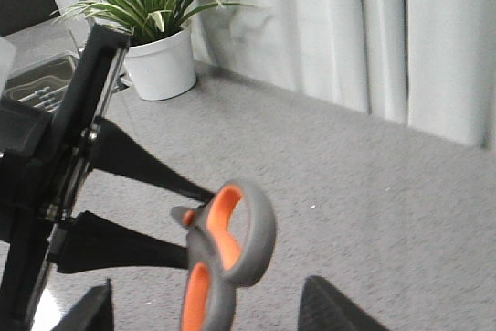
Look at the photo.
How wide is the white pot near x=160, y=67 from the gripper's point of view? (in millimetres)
Approximately 147 millimetres
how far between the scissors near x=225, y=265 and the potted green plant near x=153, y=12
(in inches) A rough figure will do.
Approximately 32 inches
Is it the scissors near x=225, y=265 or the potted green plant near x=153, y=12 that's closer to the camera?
The scissors
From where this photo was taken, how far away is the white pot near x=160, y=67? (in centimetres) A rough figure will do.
Approximately 97 centimetres
